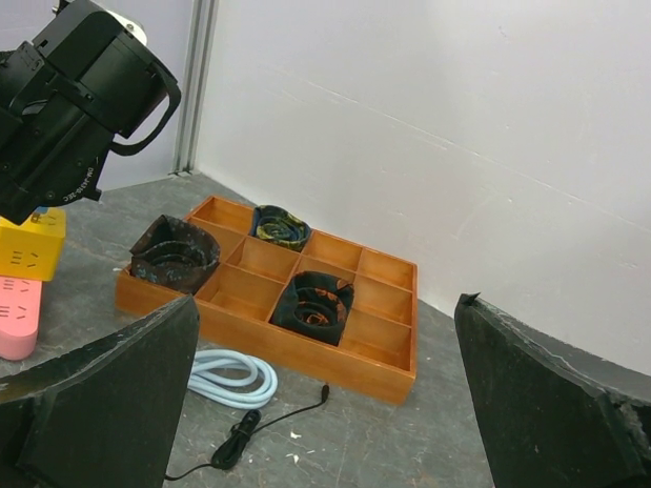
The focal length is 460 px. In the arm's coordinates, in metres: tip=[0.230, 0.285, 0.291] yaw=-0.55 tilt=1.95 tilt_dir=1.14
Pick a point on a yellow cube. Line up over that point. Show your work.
Yellow cube: at (27, 244)
Where the gripper would land: below the image
Gap right in the image ≈ -0.257 m
Gap up in the image ≈ 0.279 m
Image right, in the arm's axes = (cos(yaw), sin(yaw)) = (cos(-0.55), sin(-0.55)) = (0.853, -0.523)
Image up, in the arm's axes = (-sin(yaw), cos(yaw)) = (0.523, 0.853)
Move = gap right × image right + gap up × image up = -0.257 × (0.853, -0.523) + 0.279 × (0.523, 0.853) = (-0.073, 0.372) m
New position = tip + move = (0.230, 0.285) + (-0.073, 0.372) = (0.157, 0.657) m
Length of the move = √((-0.073)² + 0.372²) = 0.379 m
Already lined up (within 0.02 m)? 0.379 ≥ 0.02, so no
